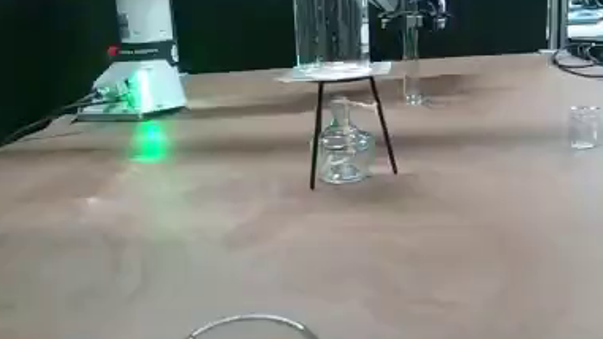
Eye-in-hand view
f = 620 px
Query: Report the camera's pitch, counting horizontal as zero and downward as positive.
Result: 16°
